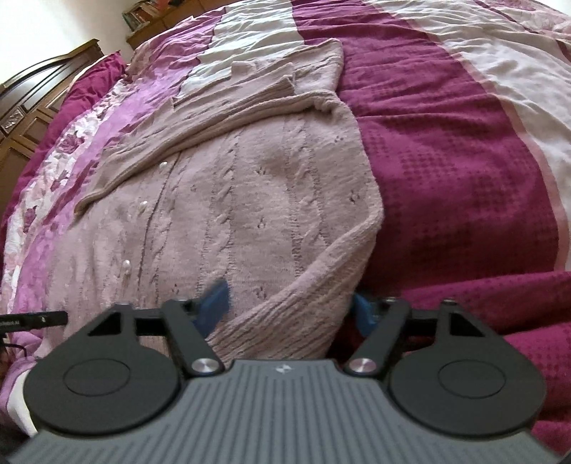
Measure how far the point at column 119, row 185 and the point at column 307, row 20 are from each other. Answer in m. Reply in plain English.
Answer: About 0.527 m.
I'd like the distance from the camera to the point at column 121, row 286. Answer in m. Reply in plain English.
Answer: Maybe 0.208 m.
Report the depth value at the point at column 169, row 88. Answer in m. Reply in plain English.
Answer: About 0.572 m.
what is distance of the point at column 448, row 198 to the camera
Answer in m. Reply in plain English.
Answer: Close to 0.140 m.
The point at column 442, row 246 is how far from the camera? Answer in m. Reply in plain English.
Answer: Roughly 0.132 m from the viewpoint.
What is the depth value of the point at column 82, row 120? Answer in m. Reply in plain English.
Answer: Close to 0.825 m.
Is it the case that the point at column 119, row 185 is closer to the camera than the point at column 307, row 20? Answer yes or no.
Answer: yes
